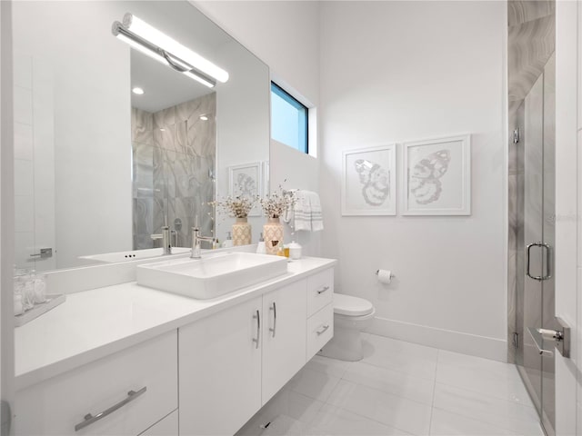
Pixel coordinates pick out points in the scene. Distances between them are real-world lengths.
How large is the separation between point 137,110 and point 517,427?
2.50 meters

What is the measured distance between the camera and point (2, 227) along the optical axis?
0.93 feet

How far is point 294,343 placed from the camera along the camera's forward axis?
135cm

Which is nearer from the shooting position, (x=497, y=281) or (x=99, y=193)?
(x=99, y=193)

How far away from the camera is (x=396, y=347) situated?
7.50ft

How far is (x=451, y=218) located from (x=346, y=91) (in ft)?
5.04

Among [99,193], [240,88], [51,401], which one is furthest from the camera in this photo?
[240,88]

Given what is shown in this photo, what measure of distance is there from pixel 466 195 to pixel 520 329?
1.01 m

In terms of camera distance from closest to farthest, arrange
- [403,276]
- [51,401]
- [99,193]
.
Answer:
1. [51,401]
2. [99,193]
3. [403,276]

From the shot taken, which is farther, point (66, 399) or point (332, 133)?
point (332, 133)

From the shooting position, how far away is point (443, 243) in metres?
2.23

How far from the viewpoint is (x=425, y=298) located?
2303mm

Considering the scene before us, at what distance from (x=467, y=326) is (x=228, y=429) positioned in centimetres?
204

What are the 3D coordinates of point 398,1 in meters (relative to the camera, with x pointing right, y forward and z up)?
(0.96, 2.39, 1.92)

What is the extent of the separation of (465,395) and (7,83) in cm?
234

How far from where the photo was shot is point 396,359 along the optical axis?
2100mm

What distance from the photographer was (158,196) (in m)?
1.31

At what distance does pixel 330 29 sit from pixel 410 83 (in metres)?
1.04

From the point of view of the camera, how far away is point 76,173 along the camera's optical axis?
1033 mm

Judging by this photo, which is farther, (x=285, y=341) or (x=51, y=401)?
(x=285, y=341)

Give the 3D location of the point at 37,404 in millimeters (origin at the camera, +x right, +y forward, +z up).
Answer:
(-499, 530, -368)

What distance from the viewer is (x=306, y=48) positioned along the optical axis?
8.37ft

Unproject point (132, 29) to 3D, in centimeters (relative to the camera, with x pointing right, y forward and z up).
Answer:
(-71, 120, 84)
